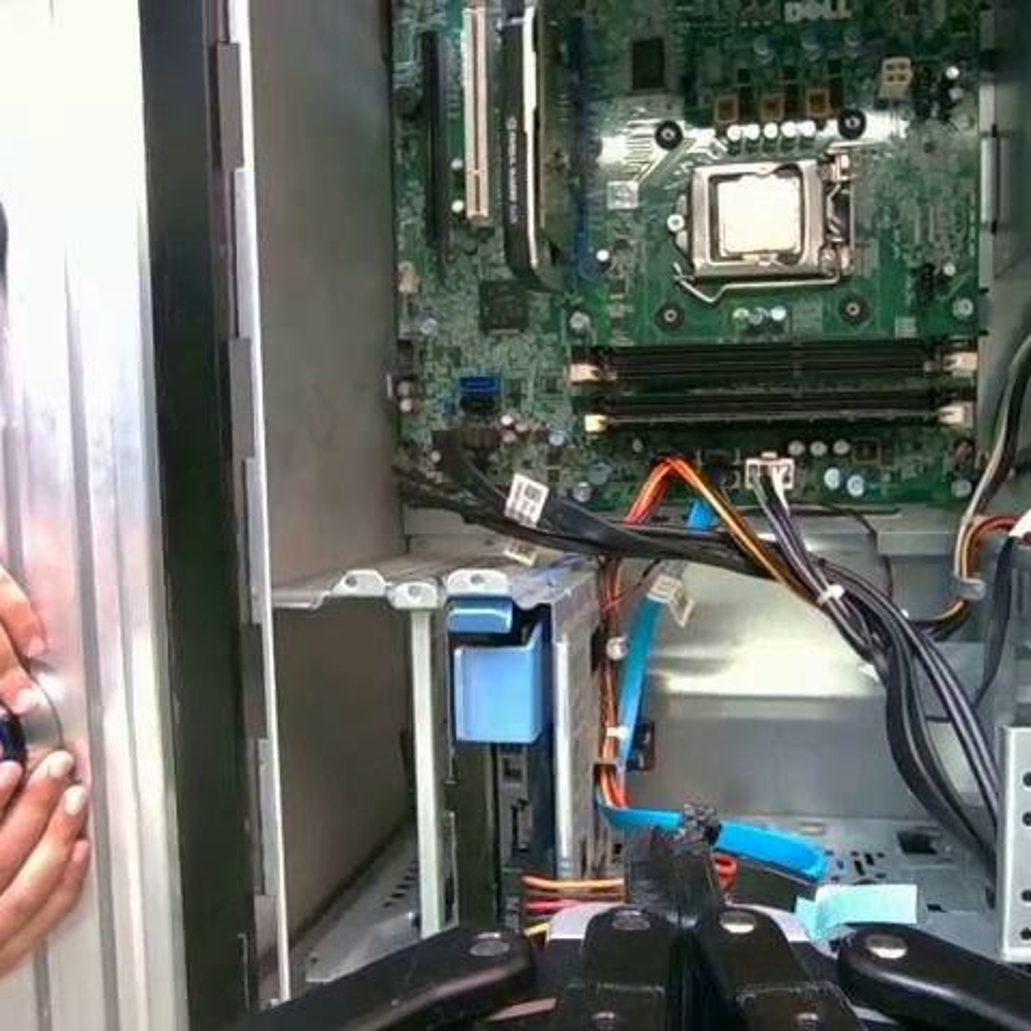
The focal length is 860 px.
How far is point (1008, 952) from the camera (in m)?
0.214
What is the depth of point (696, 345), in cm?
35.1
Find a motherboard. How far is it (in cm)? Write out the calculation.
Pixel: (689, 216)
Endpoints: (399, 255), (978, 255)
Size in the image = 978 - 399 = 579 px
Physical size: about 24.2 cm
Depth = focal length * physical size / size in the image = 860 * 24.2 / 579 = 35.9 cm
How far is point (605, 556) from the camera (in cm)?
31.5
